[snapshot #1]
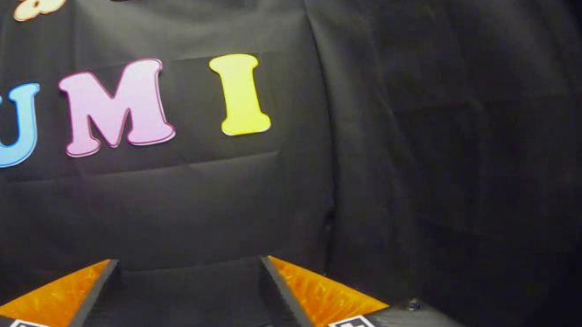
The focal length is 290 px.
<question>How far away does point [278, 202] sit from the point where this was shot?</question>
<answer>Approx. 35.8 in</answer>
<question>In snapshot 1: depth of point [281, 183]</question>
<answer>Approx. 35.8 in</answer>
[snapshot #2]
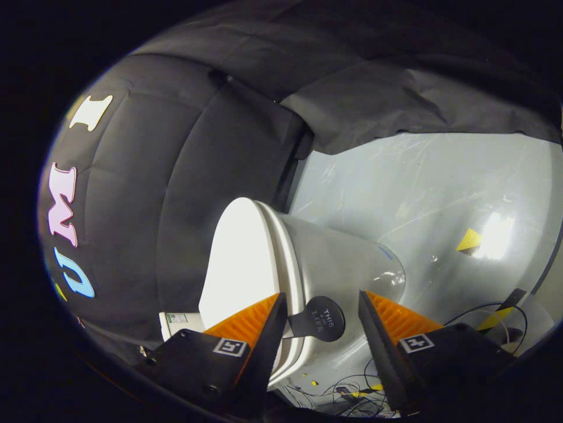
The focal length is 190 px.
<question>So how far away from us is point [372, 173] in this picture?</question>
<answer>Approx. 22.4 in</answer>
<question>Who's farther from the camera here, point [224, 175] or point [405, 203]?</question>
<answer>Point [224, 175]</answer>
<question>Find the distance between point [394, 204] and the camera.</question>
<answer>Approx. 18.6 in</answer>
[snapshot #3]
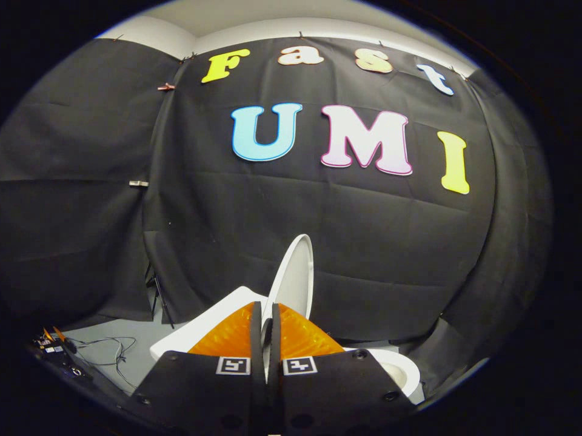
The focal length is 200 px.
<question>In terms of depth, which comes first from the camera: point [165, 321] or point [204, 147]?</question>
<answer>Point [204, 147]</answer>
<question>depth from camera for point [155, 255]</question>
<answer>Approx. 36.7 in</answer>
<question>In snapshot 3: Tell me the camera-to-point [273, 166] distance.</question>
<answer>Approx. 30.0 in</answer>
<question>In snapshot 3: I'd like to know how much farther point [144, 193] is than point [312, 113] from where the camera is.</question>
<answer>Approx. 7.7 in</answer>
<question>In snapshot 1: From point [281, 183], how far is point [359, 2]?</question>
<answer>Approx. 29.0 in</answer>
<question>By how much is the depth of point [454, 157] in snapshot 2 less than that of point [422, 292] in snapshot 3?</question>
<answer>12.8 in</answer>
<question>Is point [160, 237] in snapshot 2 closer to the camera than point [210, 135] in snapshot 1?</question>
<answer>Yes</answer>
